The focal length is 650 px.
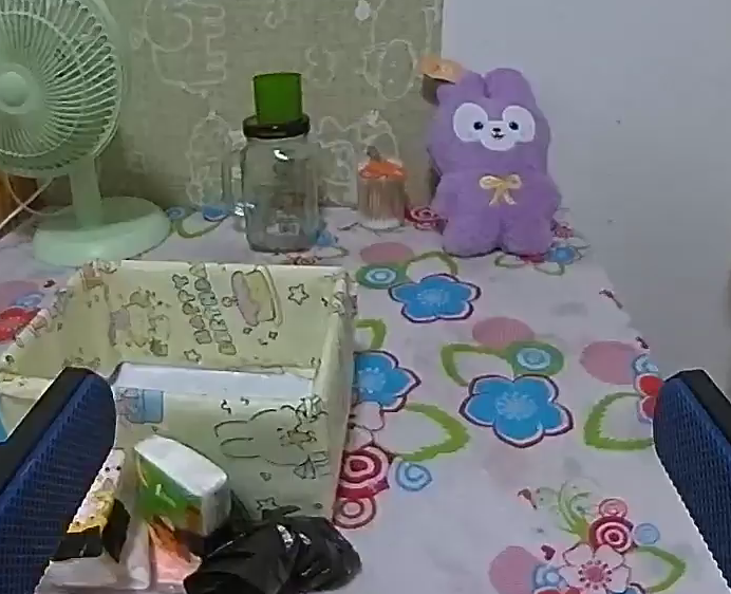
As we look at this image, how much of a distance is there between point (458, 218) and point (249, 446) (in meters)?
0.412

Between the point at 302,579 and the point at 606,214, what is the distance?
2.190 feet

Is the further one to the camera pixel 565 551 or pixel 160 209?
pixel 160 209

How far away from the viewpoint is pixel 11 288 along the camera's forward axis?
629mm

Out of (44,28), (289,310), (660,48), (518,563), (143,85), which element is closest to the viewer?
(518,563)

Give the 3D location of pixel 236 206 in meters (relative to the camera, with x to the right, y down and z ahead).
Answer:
(-0.168, -0.115, 0.829)

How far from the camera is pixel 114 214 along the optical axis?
751 millimetres

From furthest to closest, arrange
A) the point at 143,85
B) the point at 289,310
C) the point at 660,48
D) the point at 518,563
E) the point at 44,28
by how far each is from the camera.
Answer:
1. the point at 143,85
2. the point at 660,48
3. the point at 44,28
4. the point at 289,310
5. the point at 518,563

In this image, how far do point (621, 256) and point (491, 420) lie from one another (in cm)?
49.3

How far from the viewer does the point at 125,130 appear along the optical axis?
79.6 centimetres

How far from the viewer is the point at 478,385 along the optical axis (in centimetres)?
48.9

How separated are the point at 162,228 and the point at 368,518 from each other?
0.495 metres

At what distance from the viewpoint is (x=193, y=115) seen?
0.784 m

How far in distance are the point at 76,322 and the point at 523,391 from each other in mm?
329

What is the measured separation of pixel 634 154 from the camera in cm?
77.9

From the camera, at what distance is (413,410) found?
1.533 ft

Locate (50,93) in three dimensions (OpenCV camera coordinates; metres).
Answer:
(-0.304, -0.184, 0.548)

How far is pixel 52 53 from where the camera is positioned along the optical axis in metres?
0.528

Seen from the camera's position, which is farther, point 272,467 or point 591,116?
point 591,116

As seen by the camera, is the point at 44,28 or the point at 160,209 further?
the point at 160,209

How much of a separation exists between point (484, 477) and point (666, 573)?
132mm

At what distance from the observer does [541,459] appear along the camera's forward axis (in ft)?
1.357

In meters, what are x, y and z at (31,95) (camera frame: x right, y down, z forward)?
(-0.323, -0.181, 0.543)
